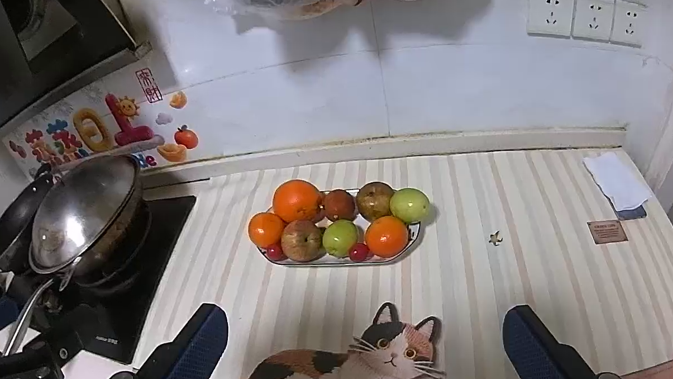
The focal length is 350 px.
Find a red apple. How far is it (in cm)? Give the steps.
Pixel: (302, 240)
Endpoints: (298, 220), (304, 262)
Size in pixels = √((304 − 298)² + (262 − 220)²) = 42 px
True size ≈ 6.4 cm
Distance from the camera = focal length × true size / size in pixels = 350 × 6.4 / 42 = 53.3 cm
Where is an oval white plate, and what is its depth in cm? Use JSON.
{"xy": [412, 235], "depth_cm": 53.1}
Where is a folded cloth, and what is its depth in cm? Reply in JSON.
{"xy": [618, 180], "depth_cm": 53.7}
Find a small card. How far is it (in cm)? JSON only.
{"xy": [608, 232], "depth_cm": 48.9}
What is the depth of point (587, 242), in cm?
48.5
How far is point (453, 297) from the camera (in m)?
0.473
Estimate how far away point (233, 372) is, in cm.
43.7
